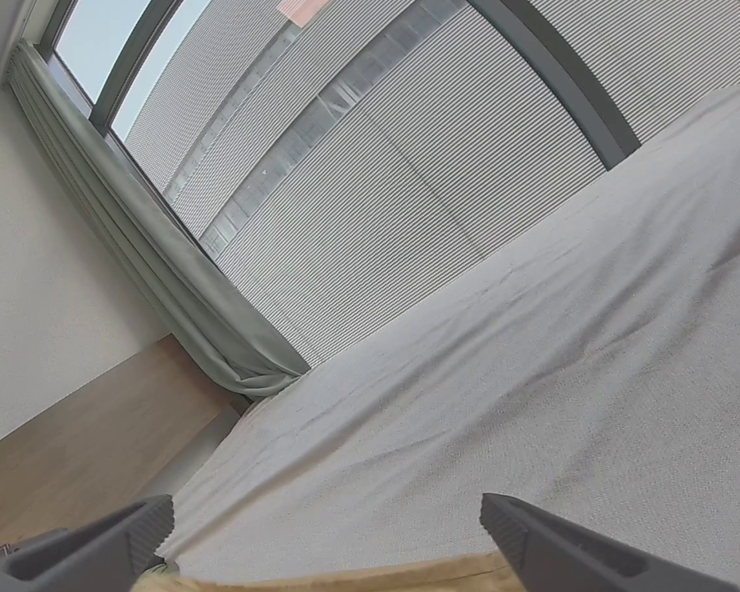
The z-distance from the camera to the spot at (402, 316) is 42.2 inches.
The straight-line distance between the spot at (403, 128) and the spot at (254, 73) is 22.8 inches.
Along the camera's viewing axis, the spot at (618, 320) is 11.7 inches out.
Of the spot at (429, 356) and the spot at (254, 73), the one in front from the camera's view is the spot at (429, 356).
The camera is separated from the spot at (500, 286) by 25.3 inches.
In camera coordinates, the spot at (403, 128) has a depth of 40.4 inches.
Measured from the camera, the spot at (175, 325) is 47.1 inches away.
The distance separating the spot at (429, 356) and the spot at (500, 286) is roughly 8.2 inches.
